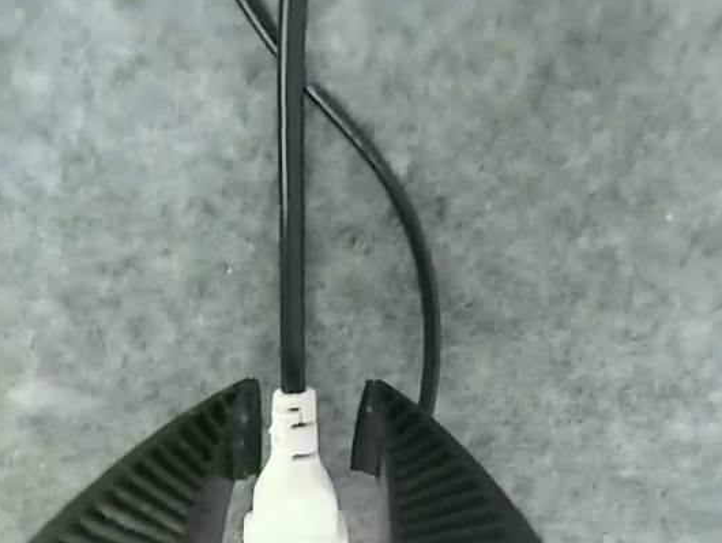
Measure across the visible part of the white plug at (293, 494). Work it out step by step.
True size ≈ 1.8 cm
Opposite edges: (254, 494), (335, 494)
Size in pixels = 335 − 254 = 81 px
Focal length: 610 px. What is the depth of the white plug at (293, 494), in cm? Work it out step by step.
Distance from the camera = focal length × true size ÷ size in pixels = 610 × 1.8 ÷ 81 = 13.6 cm
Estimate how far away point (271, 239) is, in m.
0.132
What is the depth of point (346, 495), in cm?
15.2
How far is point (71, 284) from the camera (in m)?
0.130
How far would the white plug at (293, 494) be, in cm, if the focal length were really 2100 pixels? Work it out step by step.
Distance from the camera = focal length × true size ÷ size in pixels = 2100 × 1.8 ÷ 81 = 46.7 cm
